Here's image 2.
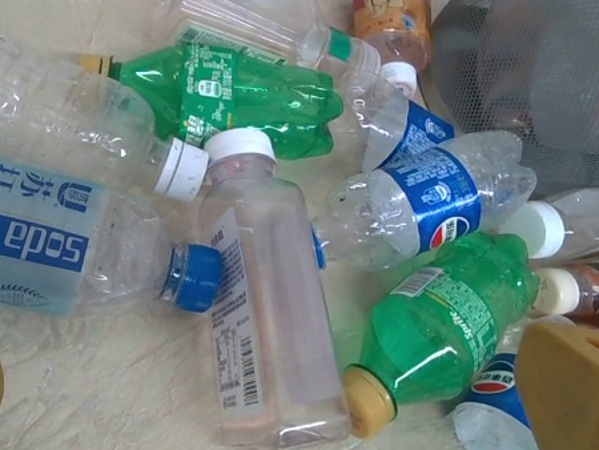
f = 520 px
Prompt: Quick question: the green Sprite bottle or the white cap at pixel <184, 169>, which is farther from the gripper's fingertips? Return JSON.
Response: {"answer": "green Sprite bottle"}

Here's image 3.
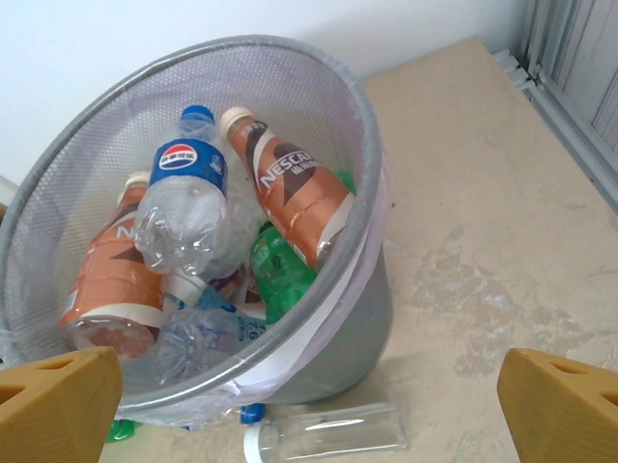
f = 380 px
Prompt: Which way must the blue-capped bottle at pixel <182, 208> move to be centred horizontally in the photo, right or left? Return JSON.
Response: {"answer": "right"}

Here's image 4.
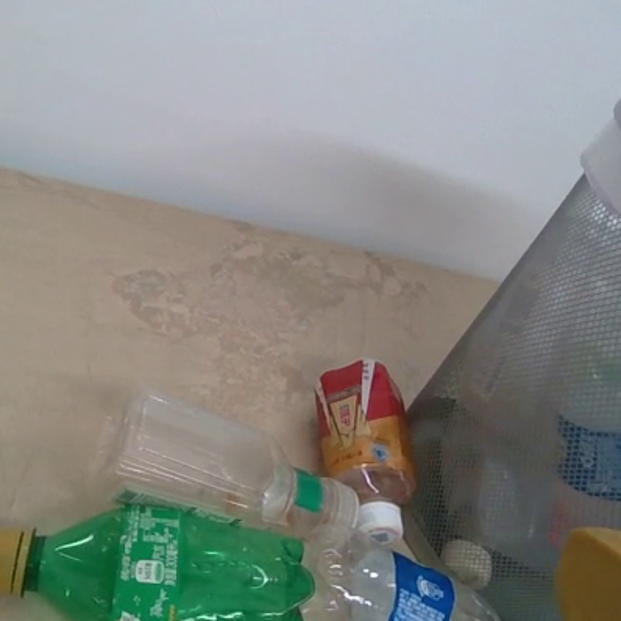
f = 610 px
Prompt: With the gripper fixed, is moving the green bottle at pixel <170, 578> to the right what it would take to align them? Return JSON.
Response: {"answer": true}

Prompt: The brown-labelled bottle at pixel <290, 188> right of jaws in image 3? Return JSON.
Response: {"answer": false}

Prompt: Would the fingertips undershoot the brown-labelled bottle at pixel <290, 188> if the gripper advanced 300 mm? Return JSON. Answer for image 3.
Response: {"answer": false}

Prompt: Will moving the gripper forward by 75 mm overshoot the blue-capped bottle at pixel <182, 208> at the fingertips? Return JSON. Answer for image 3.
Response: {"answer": false}

